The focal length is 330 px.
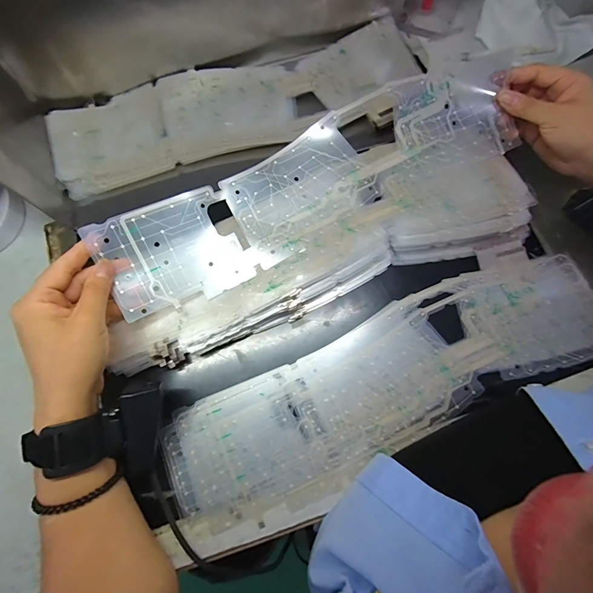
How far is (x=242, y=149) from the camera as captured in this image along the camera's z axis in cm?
40.7

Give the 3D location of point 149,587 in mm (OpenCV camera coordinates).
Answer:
(-114, 225, 259)

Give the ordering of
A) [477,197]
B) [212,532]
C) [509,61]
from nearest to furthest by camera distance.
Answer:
[212,532]
[477,197]
[509,61]

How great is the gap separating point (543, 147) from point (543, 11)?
0.245 meters

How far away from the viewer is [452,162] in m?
0.362

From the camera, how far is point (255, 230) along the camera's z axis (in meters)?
0.336

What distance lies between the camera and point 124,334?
31.2 centimetres

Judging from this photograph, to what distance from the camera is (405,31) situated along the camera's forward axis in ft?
1.524

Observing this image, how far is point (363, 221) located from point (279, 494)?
27.6 centimetres

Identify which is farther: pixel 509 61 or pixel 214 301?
pixel 509 61

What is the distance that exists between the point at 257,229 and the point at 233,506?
262 millimetres

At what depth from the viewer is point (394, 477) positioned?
256 mm

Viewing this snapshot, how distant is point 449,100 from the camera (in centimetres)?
35.3

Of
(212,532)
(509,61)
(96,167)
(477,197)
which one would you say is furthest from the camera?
(509,61)

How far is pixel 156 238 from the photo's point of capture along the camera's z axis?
31.1cm

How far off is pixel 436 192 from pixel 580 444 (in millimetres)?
249

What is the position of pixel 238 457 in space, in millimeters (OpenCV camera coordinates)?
(-54, 151, 315)

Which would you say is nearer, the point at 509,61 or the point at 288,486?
the point at 288,486

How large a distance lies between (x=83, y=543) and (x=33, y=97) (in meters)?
0.467

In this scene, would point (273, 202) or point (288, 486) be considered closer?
point (288, 486)

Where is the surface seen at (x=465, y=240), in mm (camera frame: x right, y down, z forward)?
(178, -59, 354)

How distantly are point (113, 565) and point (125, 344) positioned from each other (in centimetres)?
16.7

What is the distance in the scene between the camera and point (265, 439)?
31.9cm
